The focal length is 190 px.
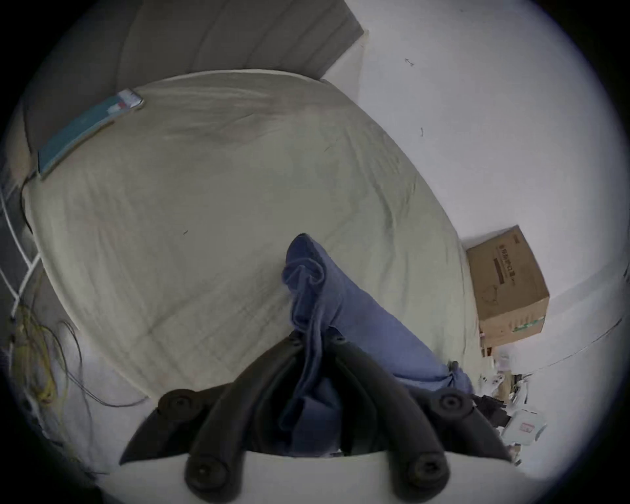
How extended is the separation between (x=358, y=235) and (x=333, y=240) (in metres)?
0.054

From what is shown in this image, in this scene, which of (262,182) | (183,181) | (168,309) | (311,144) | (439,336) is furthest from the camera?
(439,336)

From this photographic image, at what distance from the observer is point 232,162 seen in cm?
18.3

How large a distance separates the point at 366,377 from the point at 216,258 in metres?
0.138

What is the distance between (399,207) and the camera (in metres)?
0.422

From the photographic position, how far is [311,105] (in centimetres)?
38.0

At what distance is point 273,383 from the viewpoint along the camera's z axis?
0.060 meters

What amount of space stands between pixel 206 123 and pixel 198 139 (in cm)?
3.9

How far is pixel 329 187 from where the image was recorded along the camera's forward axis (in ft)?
0.891

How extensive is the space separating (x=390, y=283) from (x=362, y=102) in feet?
3.203

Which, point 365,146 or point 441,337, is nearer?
point 441,337

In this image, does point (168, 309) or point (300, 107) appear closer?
point (168, 309)

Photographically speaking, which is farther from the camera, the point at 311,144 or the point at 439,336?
the point at 439,336

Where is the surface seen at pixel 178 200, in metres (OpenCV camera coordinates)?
(-0.123, -0.047, 0.134)

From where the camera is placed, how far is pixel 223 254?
0.147 m

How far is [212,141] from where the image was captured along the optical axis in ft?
0.570

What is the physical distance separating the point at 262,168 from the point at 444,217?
1.017 metres

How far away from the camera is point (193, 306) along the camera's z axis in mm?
118

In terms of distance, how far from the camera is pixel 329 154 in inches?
12.44

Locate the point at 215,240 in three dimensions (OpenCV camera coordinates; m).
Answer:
(-0.086, -0.011, 0.146)

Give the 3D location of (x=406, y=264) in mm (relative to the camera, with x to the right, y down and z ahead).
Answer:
(176, 23, 332)

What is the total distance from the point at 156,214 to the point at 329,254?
185mm

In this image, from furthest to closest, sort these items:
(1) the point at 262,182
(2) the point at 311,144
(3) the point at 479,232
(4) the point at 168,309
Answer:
(3) the point at 479,232, (2) the point at 311,144, (1) the point at 262,182, (4) the point at 168,309
